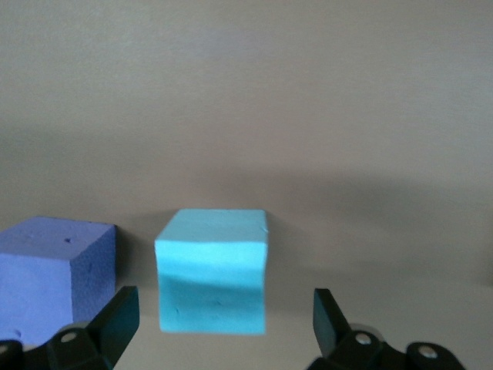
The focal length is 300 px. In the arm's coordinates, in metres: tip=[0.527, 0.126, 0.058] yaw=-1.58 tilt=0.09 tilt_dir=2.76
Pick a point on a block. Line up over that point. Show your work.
Block: at (212, 269)
Where the gripper would land: (229, 290)
Error right in the image: about -0.009 m
Error up in the image: about 0.013 m
Image right, in the arm's axes = (cos(yaw), sin(yaw)) = (cos(-1.58), sin(-1.58)) = (-0.009, -1.000)
Image up, in the arm's axes = (-sin(yaw), cos(yaw)) = (1.000, -0.009)
Move = error right * image right + error up * image up = -0.009 * (-0.009, -1.000) + 0.013 * (1.000, -0.009) = (0.013, 0.009) m
New position = tip + move = (0.527, 0.126) + (0.013, 0.009) = (0.540, 0.135) m
Distance to move = sqrt(0.013^2 + 0.009^2) = 0.016 m
Lined up already (within 0.02 m)? 0.016 < 0.02, so yes
